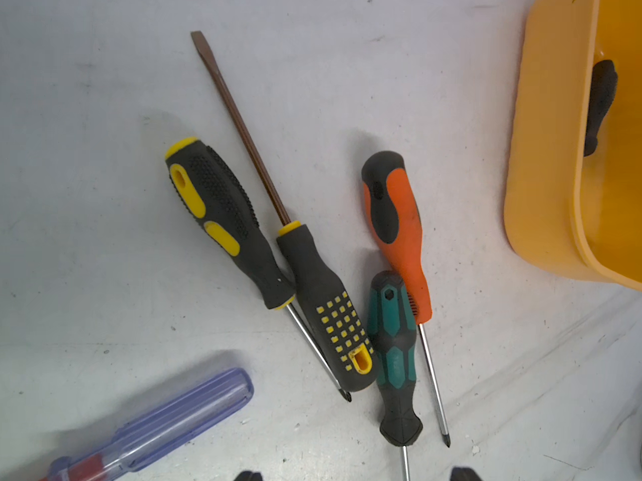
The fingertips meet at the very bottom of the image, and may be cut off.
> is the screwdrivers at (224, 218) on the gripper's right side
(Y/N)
N.
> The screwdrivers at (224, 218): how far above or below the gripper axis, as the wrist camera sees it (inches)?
1.9 inches up.
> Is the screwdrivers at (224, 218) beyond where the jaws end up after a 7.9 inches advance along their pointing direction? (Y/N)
N.
